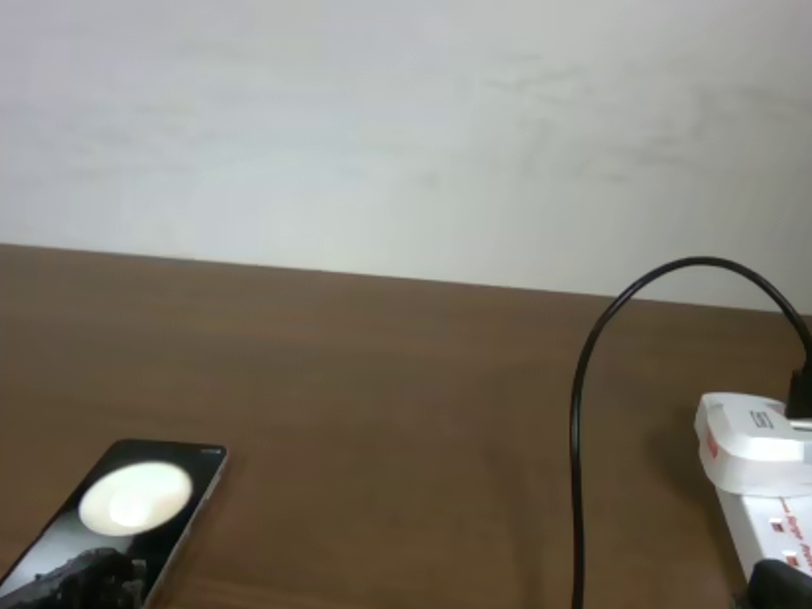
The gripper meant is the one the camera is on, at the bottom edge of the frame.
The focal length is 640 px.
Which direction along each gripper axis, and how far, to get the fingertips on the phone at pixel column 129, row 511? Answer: left by 0.165 metres, then down by 0.143 metres, then forward by 0.197 metres
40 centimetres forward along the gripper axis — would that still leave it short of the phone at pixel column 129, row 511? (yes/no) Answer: no
